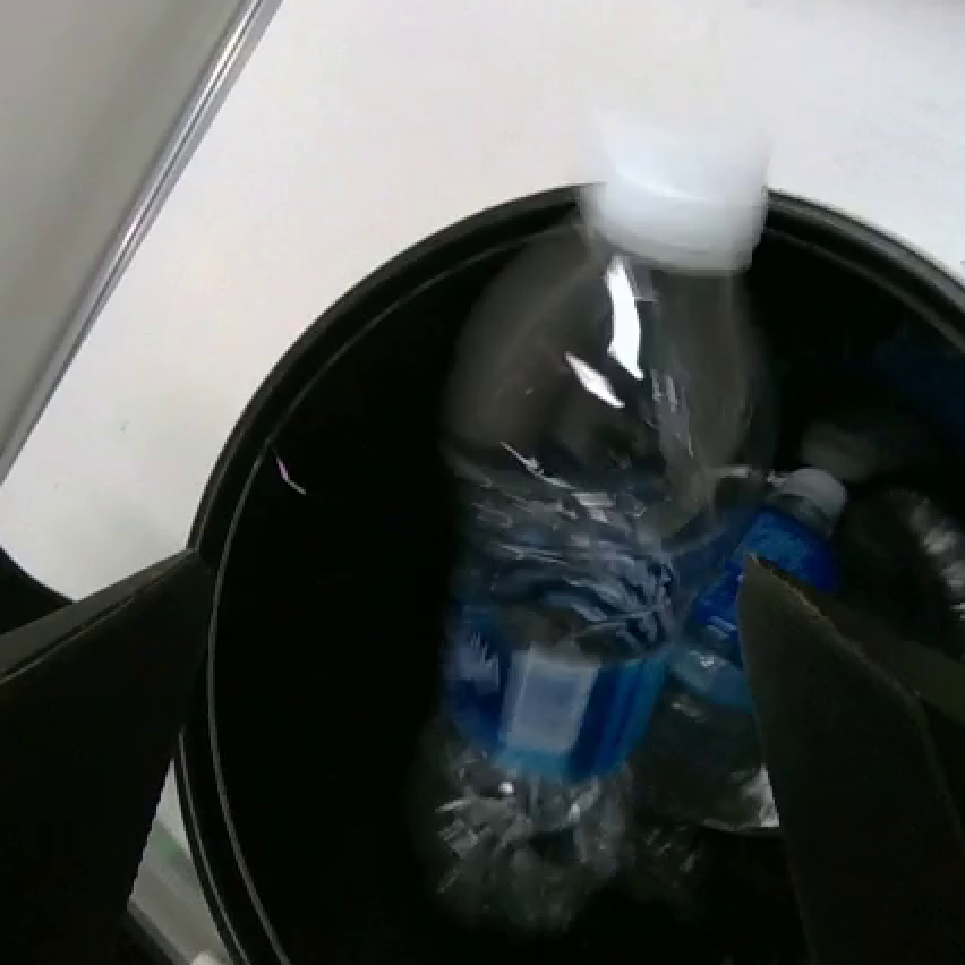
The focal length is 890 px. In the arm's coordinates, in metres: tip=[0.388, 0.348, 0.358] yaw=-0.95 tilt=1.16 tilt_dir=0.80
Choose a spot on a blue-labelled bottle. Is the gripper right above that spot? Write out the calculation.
Blue-labelled bottle: pixel (701, 766)
Spot straight below the gripper: (714, 639)
Offset right in the image ≈ -0.009 m
Offset up in the image ≈ -0.050 m
Image right, in the arm's axes = (cos(yaw), sin(yaw)) = (cos(-0.95), sin(-0.95)) = (0.582, -0.813)
Image up, in the arm's axes = (-sin(yaw), cos(yaw)) = (0.813, 0.582)
Move = offset right × image right + offset up × image up = -0.009 × (0.582, -0.813) + (-0.050) × (0.813, 0.582) = (-0.046, -0.022) m
Target = tip + move = (0.388, 0.348) + (-0.046, -0.022) = (0.342, 0.326) m
Distance to move = √((-0.046)² + (-0.022)²) = 0.051 m
Lined up (within 0.02 m)? 0.051 ≥ 0.02, so no
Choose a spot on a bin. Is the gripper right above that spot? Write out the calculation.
Bin: pixel (322, 526)
Spot straight below the gripper: (714, 639)
Offset right in the image ≈ -0.102 m
Offset up in the image ≈ 0.031 m
Image right, in the arm's axes = (cos(yaw), sin(yaw)) = (cos(-0.95), sin(-0.95)) = (0.582, -0.813)
Image up, in the arm's axes = (-sin(yaw), cos(yaw)) = (0.813, 0.582)
Move = offset right × image right + offset up × image up = -0.102 × (0.582, -0.813) + 0.031 × (0.813, 0.582) = (-0.034, 0.101) m
Target = tip + move = (0.388, 0.348) + (-0.034, 0.101) = (0.354, 0.449) m
Distance to move = √((-0.034)² + 0.101²) = 0.107 m
Lined up (within 0.02 m)? 0.107 ≥ 0.02, so no
